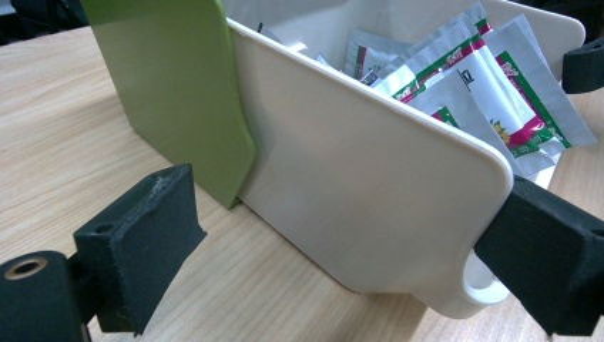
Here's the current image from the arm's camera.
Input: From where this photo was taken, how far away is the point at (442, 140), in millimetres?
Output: 75 mm or so.
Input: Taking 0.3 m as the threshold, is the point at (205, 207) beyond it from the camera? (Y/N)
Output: N.
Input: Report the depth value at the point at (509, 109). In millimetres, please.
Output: It's 149 mm away.
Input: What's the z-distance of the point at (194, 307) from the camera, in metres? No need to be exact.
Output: I'd say 0.15 m.
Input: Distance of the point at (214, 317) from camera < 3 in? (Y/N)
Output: N.
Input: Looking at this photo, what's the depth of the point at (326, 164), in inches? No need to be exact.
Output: Around 4 in.
